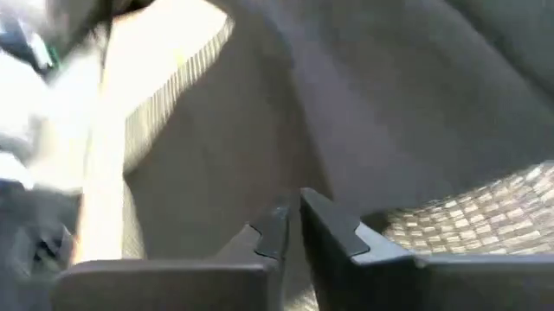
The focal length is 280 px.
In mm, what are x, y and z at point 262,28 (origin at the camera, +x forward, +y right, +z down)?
(282, -13, -127)

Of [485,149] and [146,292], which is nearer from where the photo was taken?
[146,292]

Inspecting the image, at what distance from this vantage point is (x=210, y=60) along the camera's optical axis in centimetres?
31.8

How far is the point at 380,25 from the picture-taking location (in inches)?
8.04

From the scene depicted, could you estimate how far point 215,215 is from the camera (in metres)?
0.24

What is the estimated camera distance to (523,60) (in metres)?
0.15

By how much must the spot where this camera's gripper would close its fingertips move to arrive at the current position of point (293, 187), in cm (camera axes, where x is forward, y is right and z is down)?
(9.3, 0.2, 0.4)

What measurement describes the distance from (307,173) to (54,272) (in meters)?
0.32

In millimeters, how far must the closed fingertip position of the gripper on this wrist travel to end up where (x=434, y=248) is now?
83

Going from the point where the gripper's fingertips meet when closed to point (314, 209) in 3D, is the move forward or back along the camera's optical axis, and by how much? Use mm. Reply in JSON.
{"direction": "back", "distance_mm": 24}

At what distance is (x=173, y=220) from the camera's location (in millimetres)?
265

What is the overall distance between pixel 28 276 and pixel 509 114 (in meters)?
0.46

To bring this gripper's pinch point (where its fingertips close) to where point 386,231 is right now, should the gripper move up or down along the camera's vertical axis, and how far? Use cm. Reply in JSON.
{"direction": "down", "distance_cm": 2.4}

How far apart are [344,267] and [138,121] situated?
0.37m

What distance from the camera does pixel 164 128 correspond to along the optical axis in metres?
0.33

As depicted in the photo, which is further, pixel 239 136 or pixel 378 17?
pixel 239 136

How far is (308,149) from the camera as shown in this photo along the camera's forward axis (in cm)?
20.5

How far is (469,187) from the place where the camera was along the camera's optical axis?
14.3cm

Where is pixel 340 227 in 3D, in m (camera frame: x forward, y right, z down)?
(0.073, 0.017, 0.018)

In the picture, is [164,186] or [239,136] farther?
[164,186]

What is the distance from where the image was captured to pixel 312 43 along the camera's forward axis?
236 mm

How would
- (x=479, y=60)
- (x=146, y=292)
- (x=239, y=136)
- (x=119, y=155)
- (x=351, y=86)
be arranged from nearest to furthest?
(x=146, y=292) → (x=479, y=60) → (x=351, y=86) → (x=239, y=136) → (x=119, y=155)

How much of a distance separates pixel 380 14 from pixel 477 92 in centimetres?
9.4

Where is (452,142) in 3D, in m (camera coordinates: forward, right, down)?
(0.154, 0.097, -0.008)

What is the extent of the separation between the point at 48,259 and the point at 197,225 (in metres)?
0.22

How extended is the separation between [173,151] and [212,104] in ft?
0.22

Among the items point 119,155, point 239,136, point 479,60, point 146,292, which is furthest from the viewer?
point 119,155
